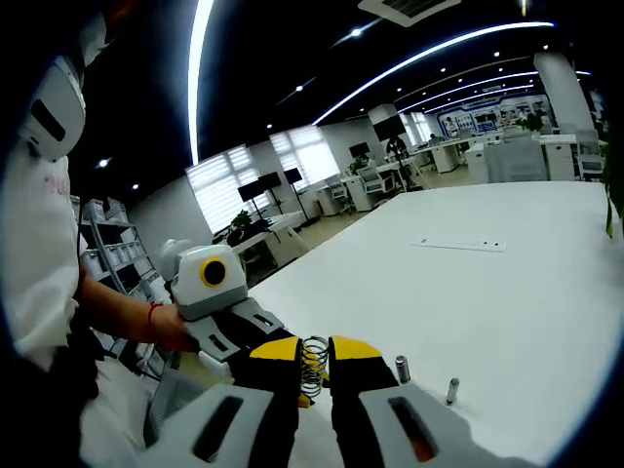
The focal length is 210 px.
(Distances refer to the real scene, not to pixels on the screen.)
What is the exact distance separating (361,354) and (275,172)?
486.0cm

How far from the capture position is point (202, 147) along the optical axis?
3721mm

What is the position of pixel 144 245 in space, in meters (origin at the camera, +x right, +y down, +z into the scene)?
(-3.732, 0.077, 3.348)

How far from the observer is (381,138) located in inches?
131.72

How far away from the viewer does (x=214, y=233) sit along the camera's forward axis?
4.18 meters

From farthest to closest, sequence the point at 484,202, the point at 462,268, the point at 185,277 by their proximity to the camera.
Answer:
the point at 484,202 → the point at 462,268 → the point at 185,277

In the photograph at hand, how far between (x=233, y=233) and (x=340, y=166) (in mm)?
4355

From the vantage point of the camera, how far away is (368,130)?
6.17 m

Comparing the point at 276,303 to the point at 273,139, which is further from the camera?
the point at 273,139

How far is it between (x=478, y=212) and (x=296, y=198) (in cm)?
473.5

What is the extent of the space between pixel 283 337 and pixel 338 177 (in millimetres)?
5045

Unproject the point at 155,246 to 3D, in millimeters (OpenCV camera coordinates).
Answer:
(-3477, 98, 3477)

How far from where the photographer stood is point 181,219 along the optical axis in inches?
149.32

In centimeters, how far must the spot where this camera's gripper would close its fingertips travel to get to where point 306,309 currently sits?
40.7

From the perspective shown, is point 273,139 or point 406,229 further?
point 273,139

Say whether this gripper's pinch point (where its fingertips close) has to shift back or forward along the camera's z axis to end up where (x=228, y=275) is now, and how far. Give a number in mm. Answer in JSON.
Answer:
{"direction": "forward", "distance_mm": 63}

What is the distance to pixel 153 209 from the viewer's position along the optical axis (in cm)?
346.7

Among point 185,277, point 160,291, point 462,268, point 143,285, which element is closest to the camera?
point 185,277

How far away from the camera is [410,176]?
4.04m

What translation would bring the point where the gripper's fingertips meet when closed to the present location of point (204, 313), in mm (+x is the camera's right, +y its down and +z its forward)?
(-113, 9, 46)

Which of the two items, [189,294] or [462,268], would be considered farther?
[462,268]

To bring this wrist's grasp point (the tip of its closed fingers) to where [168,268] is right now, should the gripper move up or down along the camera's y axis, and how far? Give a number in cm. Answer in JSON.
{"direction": "up", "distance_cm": 3.5}

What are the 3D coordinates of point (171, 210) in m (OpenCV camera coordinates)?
(-3.169, -0.692, 3.667)

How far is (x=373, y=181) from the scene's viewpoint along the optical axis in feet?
11.89

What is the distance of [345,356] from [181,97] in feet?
10.92

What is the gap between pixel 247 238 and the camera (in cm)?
222.0

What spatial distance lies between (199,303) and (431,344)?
12.80 inches
